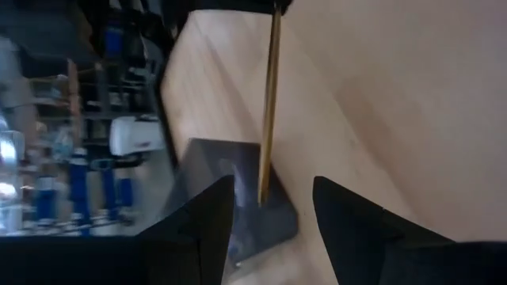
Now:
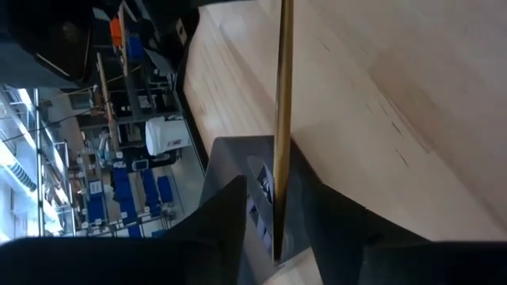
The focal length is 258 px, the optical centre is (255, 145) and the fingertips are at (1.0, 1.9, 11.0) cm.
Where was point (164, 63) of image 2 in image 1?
[156, 58]
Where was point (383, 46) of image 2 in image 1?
[347, 75]
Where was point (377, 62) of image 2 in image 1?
[342, 87]
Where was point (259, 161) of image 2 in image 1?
[230, 165]
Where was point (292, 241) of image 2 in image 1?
[254, 242]
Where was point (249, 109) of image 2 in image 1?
[225, 116]
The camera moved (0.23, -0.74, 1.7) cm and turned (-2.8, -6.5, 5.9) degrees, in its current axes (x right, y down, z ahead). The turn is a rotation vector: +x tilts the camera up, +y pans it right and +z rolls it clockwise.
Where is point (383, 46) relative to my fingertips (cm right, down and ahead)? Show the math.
In image 1: (347, 75)
Lens distortion: small
Corrected for the turn = (347, 75) rotated by (2.8, 6.5, -5.9) degrees = (374, 46)
Disparity in x = 374 - 383 = -9 px, too small to triangulate
Depth by eye ≈ 18.4 cm
Right of the camera = (x - centre x) × depth / focal length = (383 - 255) × 18.4 / 258 = 9.1 cm
Down from the camera = (y - centre y) × depth / focal length = (46 - 145) × 18.4 / 258 = -7.1 cm
From the fingertips = (right, down, depth) - fingertips = (9.1, -7.1, 18.4) - (1.0, 1.9, 11.0) = (8.1, -9.0, 7.4) cm
Would the fingertips close on that exact spot? no
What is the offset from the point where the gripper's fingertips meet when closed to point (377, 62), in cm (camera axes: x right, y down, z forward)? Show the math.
In image 1: (342, 87)
Lens distortion: small
Corrected for the turn = (342, 87) rotated by (2.8, 6.5, -5.9) degrees = (370, 60)
Disparity in x = 370 - 377 = -7 px, too small to triangulate
Depth by eye ≈ 19.0 cm
Right of the camera = (x - centre x) × depth / focal length = (377 - 255) × 19.0 / 258 = 9.0 cm
Down from the camera = (y - centre y) × depth / focal length = (62 - 145) × 19.0 / 258 = -6.1 cm
From the fingertips = (right, down, depth) - fingertips = (9.0, -6.1, 19.0) - (1.0, 1.9, 11.0) = (8.0, -8.0, 8.0) cm
Would the fingertips close on that exact spot? no
